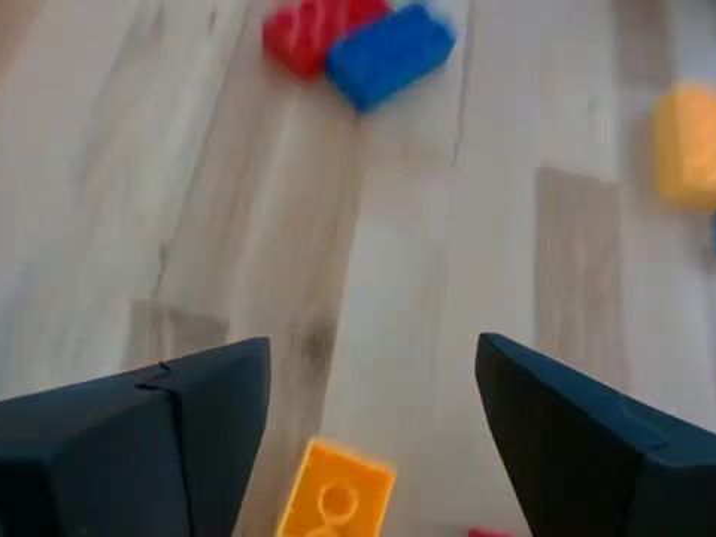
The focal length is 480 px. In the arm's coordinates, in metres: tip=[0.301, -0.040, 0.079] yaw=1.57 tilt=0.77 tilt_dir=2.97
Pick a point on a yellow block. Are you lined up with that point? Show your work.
Yellow block: at (333, 490)
Spot straight below the gripper: (321, 408)
Offset right in the picture ≈ 0.001 m
Offset up in the picture ≈ -0.029 m
Picture right, in the arm's axes = (cos(yaw), sin(yaw)) = (cos(1.57), sin(1.57)) = (0.001, 1.000)
Picture up, in the arm's axes = (-sin(yaw), cos(yaw)) = (-1.000, 0.001)
Move = offset right × picture right + offset up × picture up = 0.001 × (0.001, 1.000) + (-0.029) × (-1.000, 0.001) = (0.029, 0.001) m
Target = tip + move = (0.301, -0.040) + (0.029, 0.001) = (0.330, -0.039) m
Distance to move = √(0.029² + 0.001²) = 0.029 m
Lined up (within 0.02 m)? 0.029 ≥ 0.02, so no
